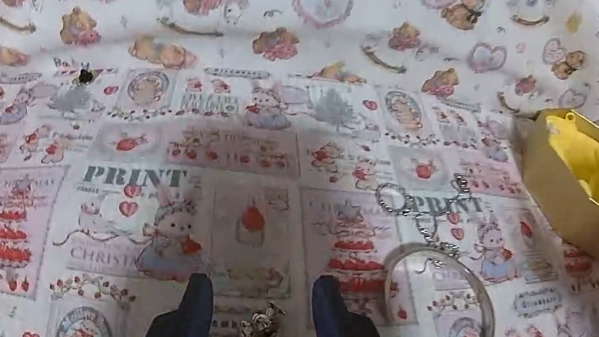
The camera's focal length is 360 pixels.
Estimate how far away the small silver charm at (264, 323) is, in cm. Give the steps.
Actual size: about 1.6 cm
Endpoints: (241, 320), (279, 325)
Apparent size = sqrt((279 - 241)^2 + (325 - 320)^2) = 38 px
Distance from the camera = focal length * actual size / apparent size = 360 * 1.6 / 38 = 15.2 cm
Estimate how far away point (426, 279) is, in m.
0.160
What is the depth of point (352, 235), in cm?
17.0
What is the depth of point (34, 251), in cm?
14.4
